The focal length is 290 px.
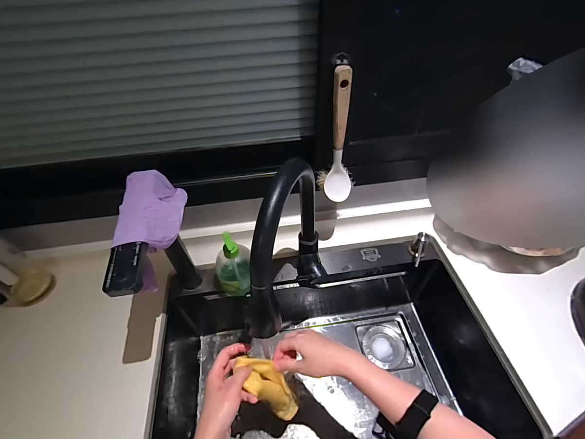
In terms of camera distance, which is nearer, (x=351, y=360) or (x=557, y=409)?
(x=351, y=360)

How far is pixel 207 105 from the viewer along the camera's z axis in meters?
0.588

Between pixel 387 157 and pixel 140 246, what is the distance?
0.542m

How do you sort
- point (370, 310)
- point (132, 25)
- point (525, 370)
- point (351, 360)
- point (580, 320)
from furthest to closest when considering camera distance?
1. point (370, 310)
2. point (525, 370)
3. point (580, 320)
4. point (132, 25)
5. point (351, 360)

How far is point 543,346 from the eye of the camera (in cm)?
62.8

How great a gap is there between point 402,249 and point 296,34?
0.532 m

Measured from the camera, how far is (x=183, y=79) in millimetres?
552

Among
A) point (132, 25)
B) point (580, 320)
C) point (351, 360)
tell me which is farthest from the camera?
point (580, 320)

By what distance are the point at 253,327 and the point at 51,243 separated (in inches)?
22.59

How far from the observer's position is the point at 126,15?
0.470 meters

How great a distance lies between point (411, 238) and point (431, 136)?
0.261m

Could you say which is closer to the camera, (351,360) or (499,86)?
(351,360)

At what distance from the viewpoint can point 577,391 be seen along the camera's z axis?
558 millimetres

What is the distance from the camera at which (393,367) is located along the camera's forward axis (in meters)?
0.782

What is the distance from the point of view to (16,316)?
0.607 m

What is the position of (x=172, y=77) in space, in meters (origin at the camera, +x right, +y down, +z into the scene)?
(-0.225, -0.267, 0.546)

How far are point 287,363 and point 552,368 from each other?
566mm

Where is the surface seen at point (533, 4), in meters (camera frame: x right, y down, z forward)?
(0.345, -0.308, 0.418)

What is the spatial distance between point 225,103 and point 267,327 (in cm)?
43.4

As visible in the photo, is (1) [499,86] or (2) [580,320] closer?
(1) [499,86]

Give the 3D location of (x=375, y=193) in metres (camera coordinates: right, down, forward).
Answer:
(0.245, -0.075, 0.856)

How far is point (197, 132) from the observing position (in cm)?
61.7

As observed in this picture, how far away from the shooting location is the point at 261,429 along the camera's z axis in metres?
0.664
